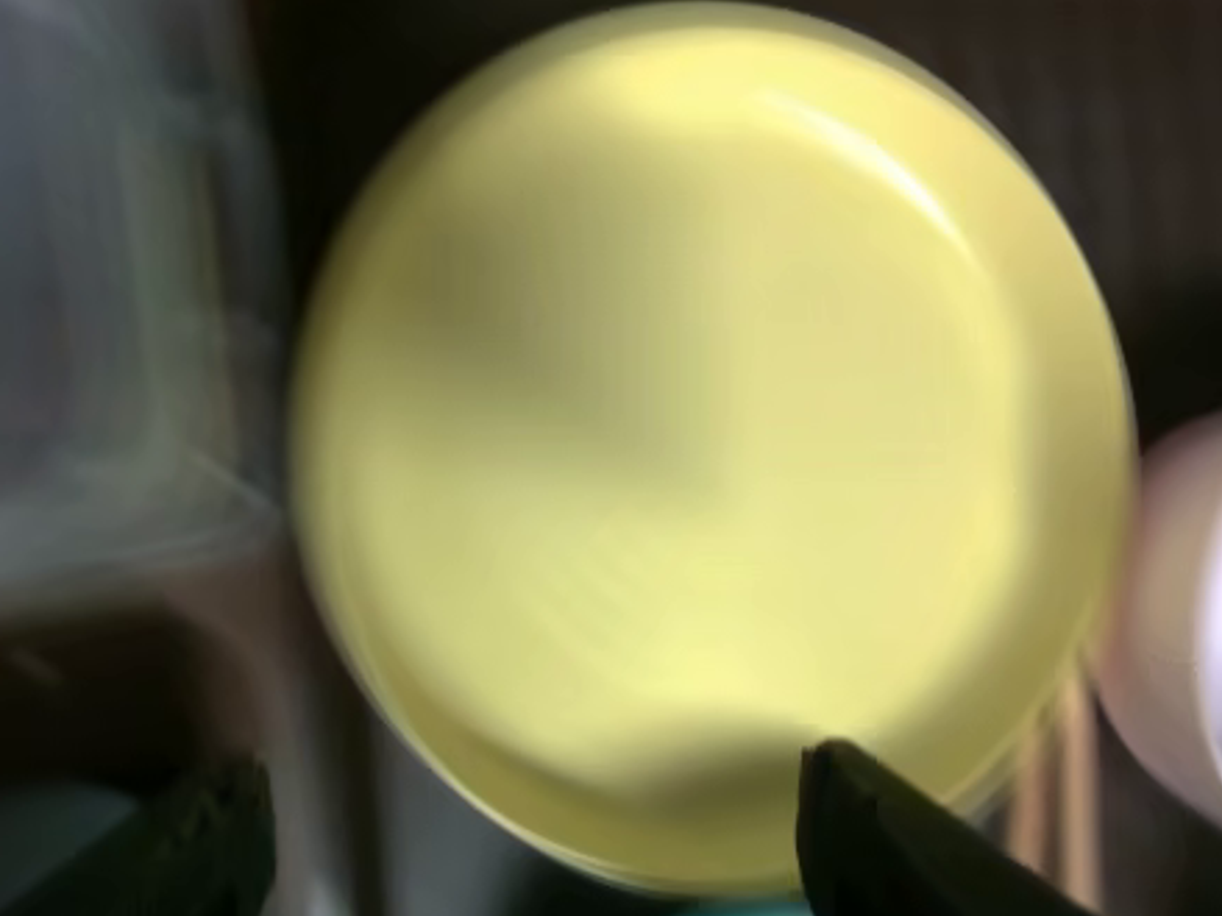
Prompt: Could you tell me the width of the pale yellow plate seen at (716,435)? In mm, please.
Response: 186

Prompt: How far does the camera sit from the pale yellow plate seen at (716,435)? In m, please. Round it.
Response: 0.21

